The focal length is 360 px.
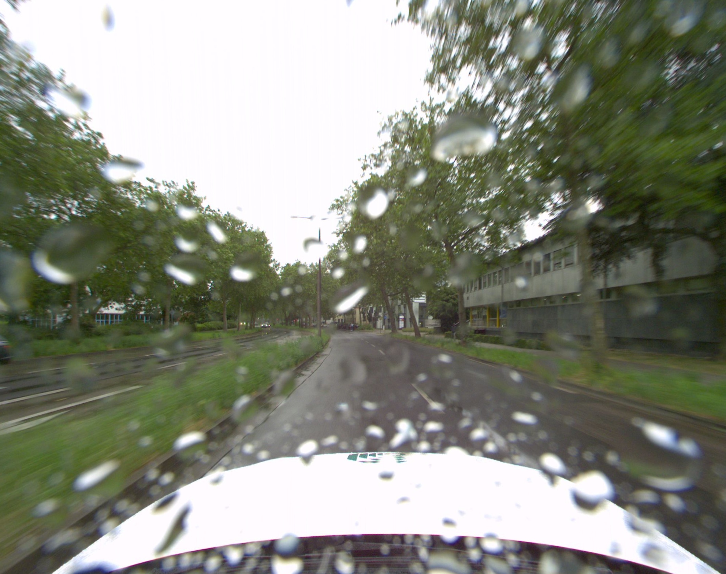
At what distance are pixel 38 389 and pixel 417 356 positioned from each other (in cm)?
1307

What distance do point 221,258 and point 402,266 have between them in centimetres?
1656

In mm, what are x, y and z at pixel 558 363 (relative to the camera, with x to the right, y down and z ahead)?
(6145, 2377, 10845)

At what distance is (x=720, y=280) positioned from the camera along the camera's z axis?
1103cm

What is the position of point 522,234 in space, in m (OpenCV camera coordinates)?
(8.46, -2.71, 18.87)

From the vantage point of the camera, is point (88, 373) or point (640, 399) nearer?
point (640, 399)

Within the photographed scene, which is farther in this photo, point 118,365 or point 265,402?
point 118,365

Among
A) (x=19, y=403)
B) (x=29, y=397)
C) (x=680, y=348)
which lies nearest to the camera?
(x=19, y=403)

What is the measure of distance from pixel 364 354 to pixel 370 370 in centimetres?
623

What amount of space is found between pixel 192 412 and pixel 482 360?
11.7 m

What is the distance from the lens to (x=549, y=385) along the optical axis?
8.54 meters

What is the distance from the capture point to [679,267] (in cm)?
1707

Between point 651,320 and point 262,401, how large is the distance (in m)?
21.4

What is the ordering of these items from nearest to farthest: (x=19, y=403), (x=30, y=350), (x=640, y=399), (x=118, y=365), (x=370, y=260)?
(x=640, y=399) → (x=19, y=403) → (x=118, y=365) → (x=30, y=350) → (x=370, y=260)

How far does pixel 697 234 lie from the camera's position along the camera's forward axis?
1365 centimetres

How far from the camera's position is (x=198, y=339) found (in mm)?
34656

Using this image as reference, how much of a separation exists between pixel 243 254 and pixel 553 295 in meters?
38.6

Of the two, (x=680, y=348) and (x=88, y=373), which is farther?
(x=680, y=348)

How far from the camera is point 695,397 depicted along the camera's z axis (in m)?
5.75

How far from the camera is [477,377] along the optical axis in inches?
402

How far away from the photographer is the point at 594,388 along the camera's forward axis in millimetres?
7509

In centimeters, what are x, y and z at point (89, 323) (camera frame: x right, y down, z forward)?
(-2615, 355, 3449)

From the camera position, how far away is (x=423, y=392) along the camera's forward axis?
25.5ft
